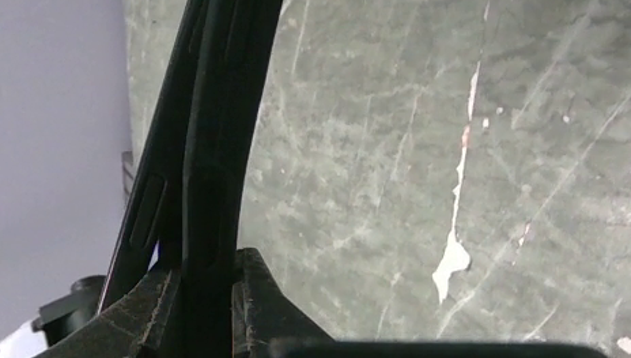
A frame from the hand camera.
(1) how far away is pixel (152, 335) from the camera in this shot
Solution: ~8.4 cm
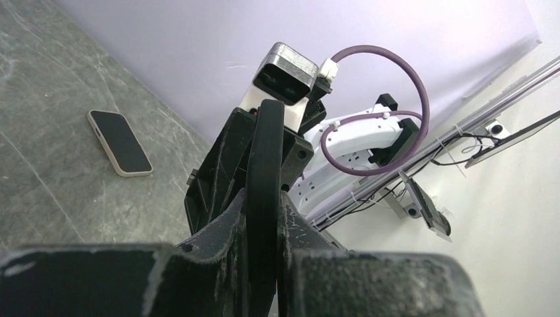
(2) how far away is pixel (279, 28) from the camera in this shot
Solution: ~72.6 cm
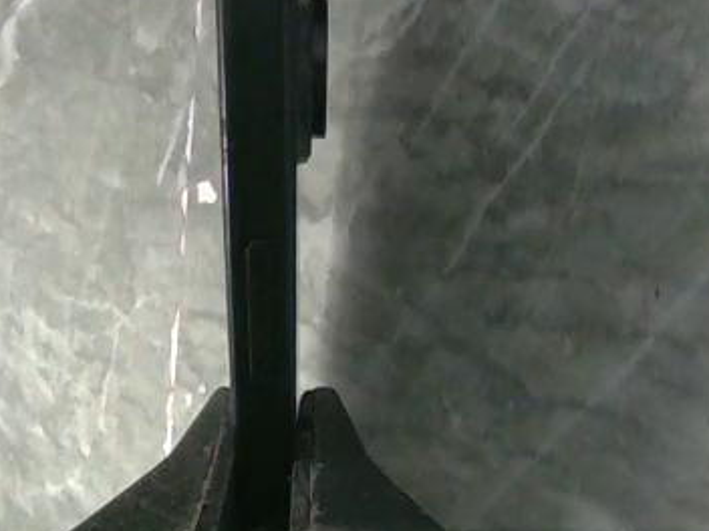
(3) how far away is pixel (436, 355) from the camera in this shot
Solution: ~16.1 cm
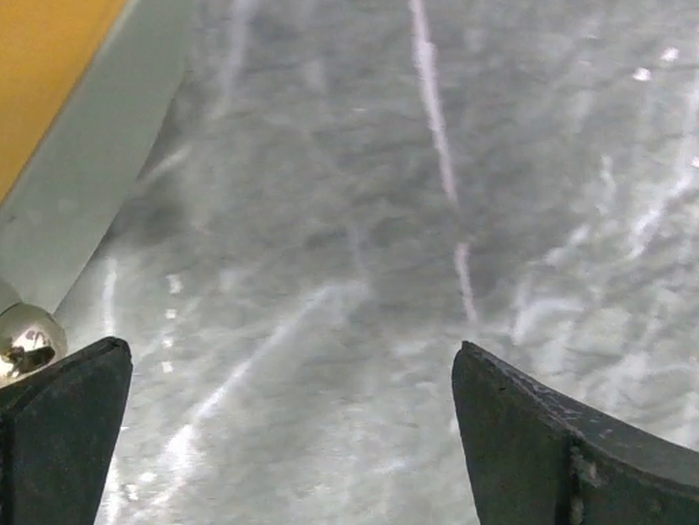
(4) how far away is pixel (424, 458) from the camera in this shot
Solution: ~21.4 cm
